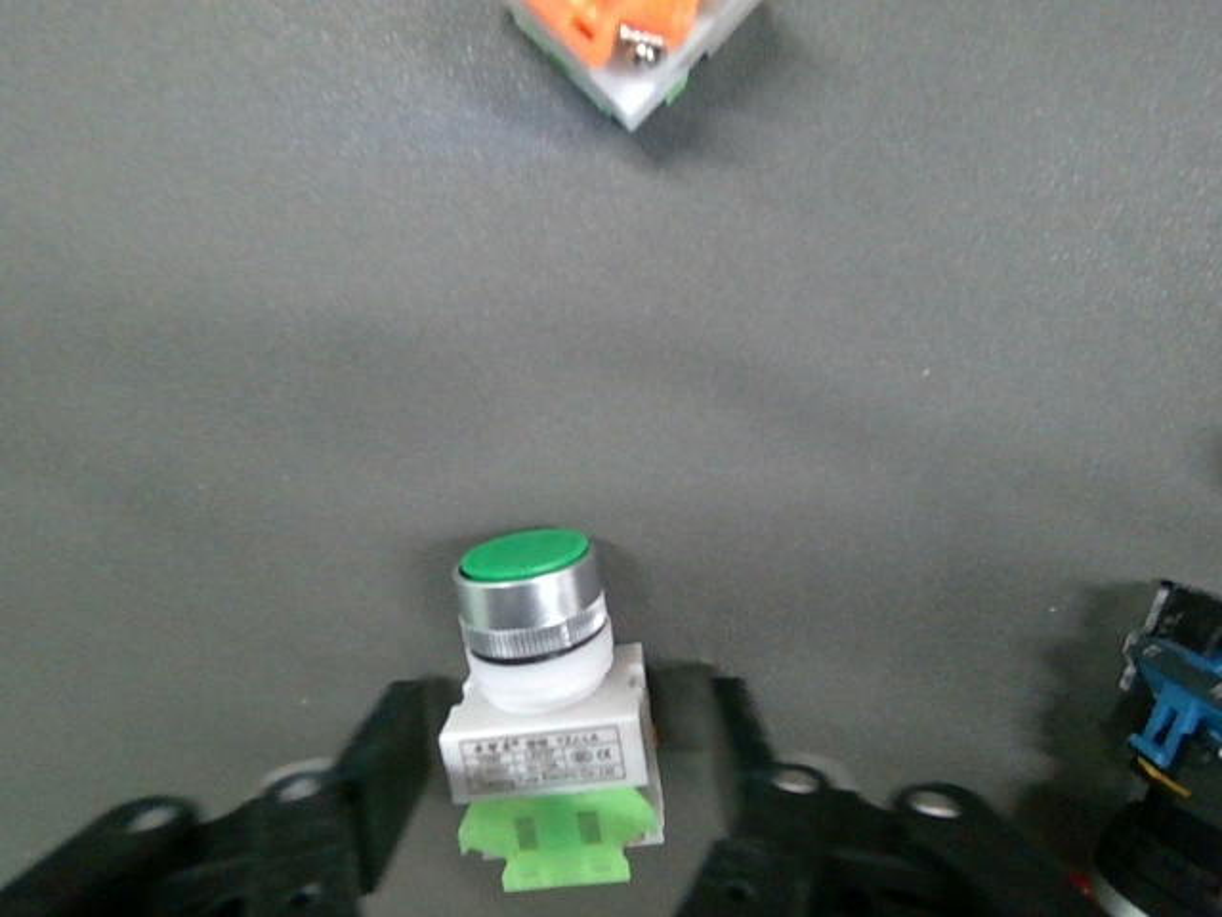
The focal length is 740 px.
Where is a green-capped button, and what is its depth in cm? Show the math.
Position in the image: (524, 554)
Edges: (460, 568), (589, 542)
Size in the image = √((589 − 460)² + (568 − 542)²) = 132 px
True size ≈ 2.5 cm
Distance from the camera = focal length × true size / size in the image = 740 × 2.5 / 132 = 14.0 cm
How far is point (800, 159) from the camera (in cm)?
13.7
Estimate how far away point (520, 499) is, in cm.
15.4
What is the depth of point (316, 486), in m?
0.15
